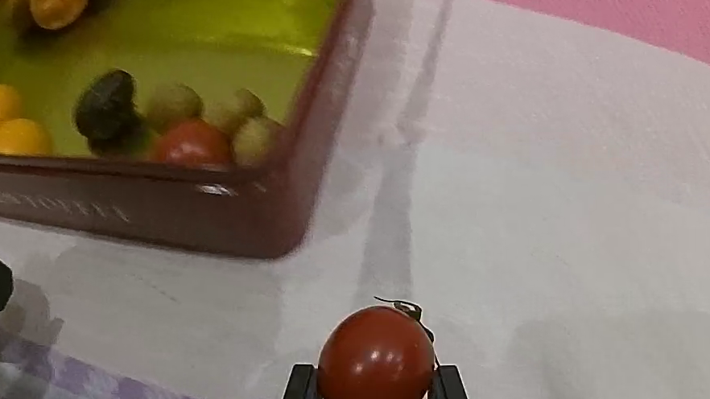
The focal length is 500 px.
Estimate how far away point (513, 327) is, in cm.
16.8
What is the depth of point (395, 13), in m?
0.26
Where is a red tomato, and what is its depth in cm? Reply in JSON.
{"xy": [377, 359], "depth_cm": 11.0}
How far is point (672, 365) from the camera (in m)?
0.16
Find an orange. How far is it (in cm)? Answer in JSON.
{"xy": [20, 137], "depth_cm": 18.0}
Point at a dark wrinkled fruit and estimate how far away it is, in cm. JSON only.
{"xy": [105, 108], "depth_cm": 19.6}
